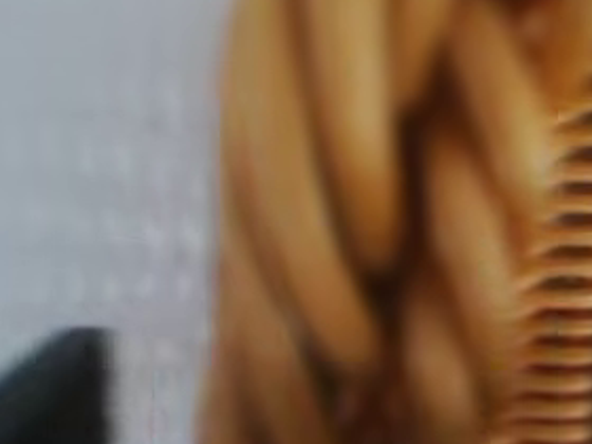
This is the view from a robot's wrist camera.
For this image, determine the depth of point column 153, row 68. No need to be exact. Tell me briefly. Looks like 14 cm.
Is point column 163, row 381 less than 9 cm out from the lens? Nope.
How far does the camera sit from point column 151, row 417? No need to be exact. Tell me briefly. Roughly 17 cm.
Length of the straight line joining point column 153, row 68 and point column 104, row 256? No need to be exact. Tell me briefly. Looks like 3 cm.
